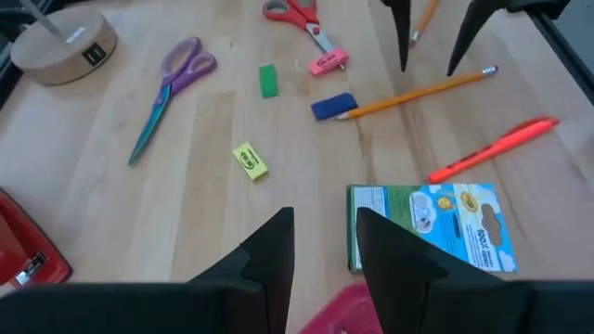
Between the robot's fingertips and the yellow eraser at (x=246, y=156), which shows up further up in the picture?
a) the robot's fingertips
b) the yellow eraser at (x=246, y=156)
b
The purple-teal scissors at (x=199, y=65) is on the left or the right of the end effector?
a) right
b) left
b
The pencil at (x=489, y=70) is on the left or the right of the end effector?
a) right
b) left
a
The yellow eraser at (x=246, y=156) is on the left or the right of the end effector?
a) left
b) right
a
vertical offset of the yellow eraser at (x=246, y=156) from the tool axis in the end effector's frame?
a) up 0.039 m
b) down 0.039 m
b
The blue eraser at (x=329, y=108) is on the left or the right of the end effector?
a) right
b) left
a
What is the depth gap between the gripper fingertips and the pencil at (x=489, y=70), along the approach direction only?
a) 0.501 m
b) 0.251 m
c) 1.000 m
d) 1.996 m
b
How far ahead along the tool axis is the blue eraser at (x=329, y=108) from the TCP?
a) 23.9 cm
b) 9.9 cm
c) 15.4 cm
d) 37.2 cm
a
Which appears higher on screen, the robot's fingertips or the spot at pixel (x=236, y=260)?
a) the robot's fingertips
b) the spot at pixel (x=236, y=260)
a
